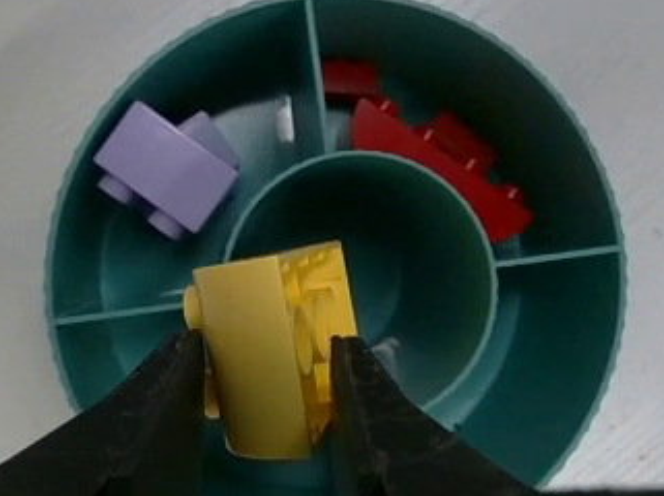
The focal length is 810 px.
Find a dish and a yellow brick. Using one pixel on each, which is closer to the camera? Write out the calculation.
Dish: at (565, 375), depth ≈ 22.4 cm
Yellow brick: at (276, 331), depth ≈ 13.0 cm
Compare the depths: 13.0 < 22.4
Answer: yellow brick
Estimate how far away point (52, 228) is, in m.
0.20
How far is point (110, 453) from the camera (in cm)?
9.0
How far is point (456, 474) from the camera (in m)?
0.08
